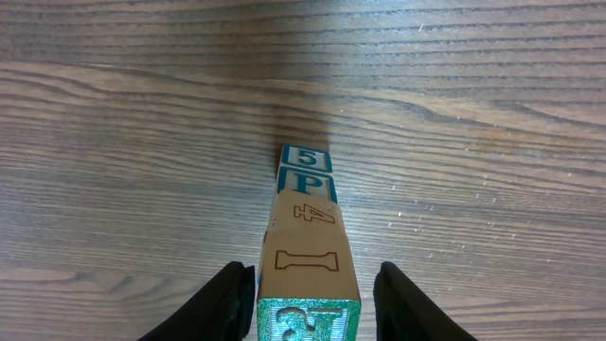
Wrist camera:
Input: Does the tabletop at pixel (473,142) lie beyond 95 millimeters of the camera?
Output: Yes
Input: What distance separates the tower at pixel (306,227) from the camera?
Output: 114 millimeters
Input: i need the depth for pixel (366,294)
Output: 254 millimeters
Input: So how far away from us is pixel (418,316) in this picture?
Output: 63 millimeters
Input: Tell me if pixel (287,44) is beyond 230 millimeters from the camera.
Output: No
